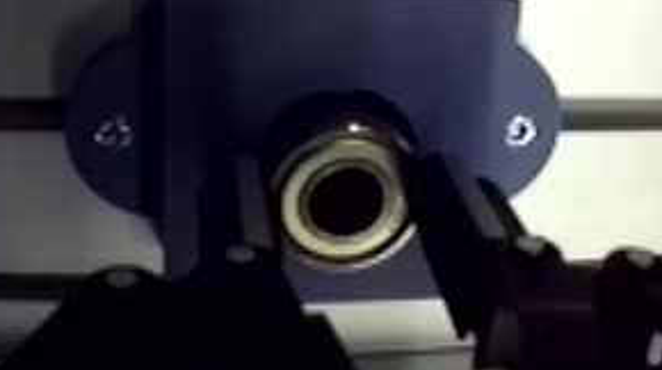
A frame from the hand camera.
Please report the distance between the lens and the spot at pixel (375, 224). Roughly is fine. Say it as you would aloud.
one hundred eighty-five millimetres
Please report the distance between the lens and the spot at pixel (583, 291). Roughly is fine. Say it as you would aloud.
one hundred thirty-three millimetres
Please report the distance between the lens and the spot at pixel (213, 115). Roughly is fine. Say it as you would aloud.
one hundred seventy-nine millimetres
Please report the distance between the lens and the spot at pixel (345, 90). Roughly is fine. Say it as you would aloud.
one hundred eighty-one millimetres
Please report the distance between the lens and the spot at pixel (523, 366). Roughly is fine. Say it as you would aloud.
one hundred ten millimetres
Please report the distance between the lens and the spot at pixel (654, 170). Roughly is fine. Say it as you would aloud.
two hundred thirty-six millimetres
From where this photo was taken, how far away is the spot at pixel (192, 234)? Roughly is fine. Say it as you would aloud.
one hundred ninety-one millimetres
